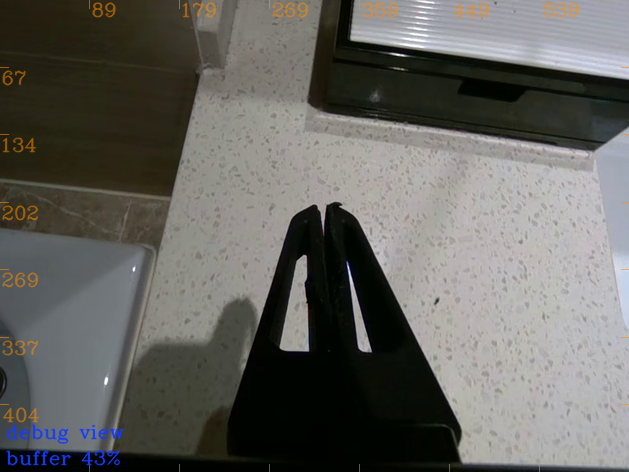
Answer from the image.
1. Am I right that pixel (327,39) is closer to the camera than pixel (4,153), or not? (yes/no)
yes
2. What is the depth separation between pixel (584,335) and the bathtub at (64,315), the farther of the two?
about 180 millimeters
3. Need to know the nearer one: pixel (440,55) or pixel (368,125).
pixel (440,55)
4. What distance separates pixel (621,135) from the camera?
about 493 millimeters
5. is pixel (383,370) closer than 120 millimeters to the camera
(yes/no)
yes
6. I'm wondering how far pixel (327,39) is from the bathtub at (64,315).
about 411 millimeters
